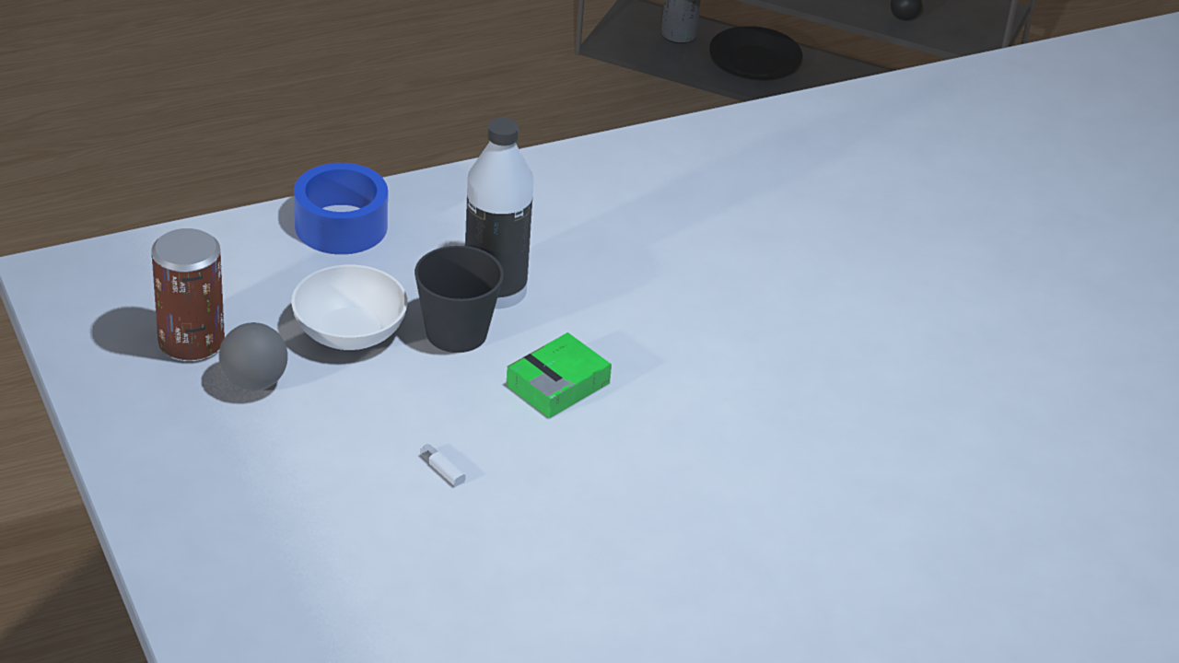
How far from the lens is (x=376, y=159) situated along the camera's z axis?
3801mm

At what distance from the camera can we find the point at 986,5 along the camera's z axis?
3913 millimetres

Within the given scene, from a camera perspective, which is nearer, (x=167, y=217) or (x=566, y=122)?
(x=167, y=217)

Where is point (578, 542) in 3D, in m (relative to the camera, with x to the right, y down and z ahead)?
(-0.010, 0.195, 2.081)

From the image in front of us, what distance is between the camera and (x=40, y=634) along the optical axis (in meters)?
2.941

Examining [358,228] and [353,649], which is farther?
[358,228]

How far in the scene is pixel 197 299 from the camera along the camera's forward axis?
7.174 ft

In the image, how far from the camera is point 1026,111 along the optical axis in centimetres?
268.4

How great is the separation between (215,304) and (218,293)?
1.1cm

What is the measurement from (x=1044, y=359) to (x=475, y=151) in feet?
5.516

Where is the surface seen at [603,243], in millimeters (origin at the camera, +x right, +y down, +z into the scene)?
(15, -95, 2431)

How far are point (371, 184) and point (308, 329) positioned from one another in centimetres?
24.3

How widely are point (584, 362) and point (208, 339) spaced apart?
37.1 centimetres

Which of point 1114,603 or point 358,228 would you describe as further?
point 358,228

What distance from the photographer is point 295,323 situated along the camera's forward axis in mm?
2294

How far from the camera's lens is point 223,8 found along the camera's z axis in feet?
13.551

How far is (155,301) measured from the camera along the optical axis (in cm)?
221.4

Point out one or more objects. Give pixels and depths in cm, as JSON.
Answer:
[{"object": "ball", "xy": [253, 356], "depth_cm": 216.7}, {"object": "can", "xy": [188, 294], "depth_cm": 217.9}]
